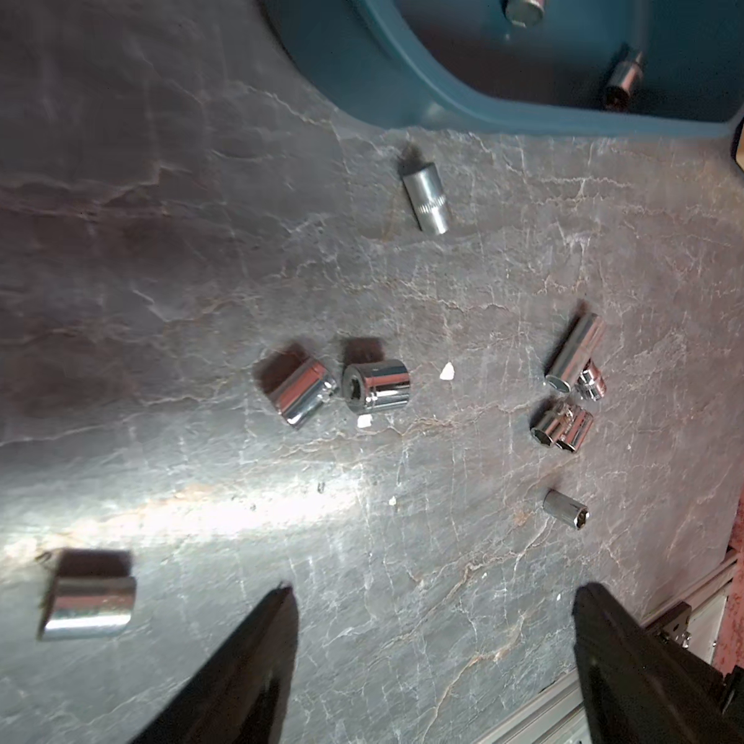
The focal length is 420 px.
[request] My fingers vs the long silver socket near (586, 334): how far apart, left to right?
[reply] right 93 mm
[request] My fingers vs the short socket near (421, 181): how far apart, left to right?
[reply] left 5 mm
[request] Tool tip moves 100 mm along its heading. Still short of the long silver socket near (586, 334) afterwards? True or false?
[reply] true
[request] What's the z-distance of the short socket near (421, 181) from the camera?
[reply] 164 mm
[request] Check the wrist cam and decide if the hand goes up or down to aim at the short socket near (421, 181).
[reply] up
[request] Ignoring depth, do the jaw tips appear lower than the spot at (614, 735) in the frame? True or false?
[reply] false
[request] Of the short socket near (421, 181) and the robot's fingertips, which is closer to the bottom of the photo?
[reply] the robot's fingertips
